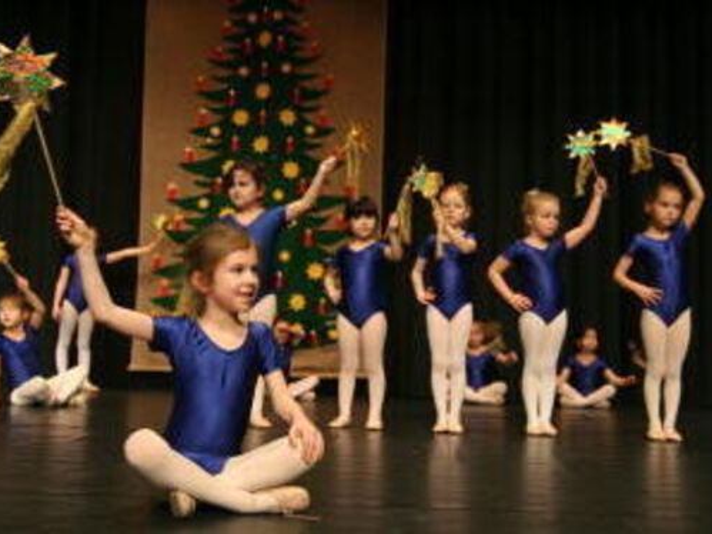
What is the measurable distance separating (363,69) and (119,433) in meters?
5.13

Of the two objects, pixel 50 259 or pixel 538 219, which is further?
pixel 50 259

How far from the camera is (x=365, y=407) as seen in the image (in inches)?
289

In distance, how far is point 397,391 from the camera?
898 cm

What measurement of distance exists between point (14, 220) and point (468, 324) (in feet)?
17.3

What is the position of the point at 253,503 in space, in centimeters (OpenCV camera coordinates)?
(-27, 63, 274)

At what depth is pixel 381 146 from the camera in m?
9.15

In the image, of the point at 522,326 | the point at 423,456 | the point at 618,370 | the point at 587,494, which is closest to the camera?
the point at 587,494

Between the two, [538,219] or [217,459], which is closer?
[217,459]

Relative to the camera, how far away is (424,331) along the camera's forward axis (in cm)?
906

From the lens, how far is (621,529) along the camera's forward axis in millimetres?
2698

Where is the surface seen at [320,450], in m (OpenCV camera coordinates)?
(-0.09, 0.48, 2.71)

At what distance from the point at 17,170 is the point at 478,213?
4.15 meters

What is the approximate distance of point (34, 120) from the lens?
3005mm

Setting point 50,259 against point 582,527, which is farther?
point 50,259

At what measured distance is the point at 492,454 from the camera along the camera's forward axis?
4360 mm

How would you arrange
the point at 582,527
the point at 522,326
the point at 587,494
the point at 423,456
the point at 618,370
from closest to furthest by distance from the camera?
the point at 582,527
the point at 587,494
the point at 423,456
the point at 522,326
the point at 618,370

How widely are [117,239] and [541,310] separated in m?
4.86

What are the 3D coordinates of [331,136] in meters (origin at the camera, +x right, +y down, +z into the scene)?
(-0.22, -1.16, 9.21)

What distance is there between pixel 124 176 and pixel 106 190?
8.2 inches

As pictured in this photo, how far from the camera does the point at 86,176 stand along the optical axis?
925 cm

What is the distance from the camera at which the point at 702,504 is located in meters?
3.12

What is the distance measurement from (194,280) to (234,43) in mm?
6723
